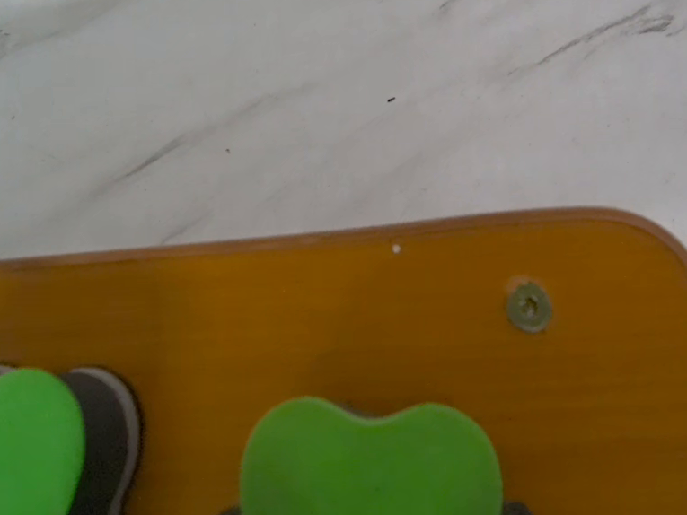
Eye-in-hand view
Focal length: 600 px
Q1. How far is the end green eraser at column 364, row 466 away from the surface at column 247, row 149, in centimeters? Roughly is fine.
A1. 21 cm

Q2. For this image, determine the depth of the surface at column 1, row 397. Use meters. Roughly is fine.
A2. 0.10 m

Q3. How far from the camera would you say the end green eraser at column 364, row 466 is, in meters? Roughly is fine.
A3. 0.09 m

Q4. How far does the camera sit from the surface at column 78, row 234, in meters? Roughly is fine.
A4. 0.28 m

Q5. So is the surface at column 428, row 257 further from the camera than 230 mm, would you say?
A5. no

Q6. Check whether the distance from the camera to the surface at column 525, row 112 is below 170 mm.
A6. no

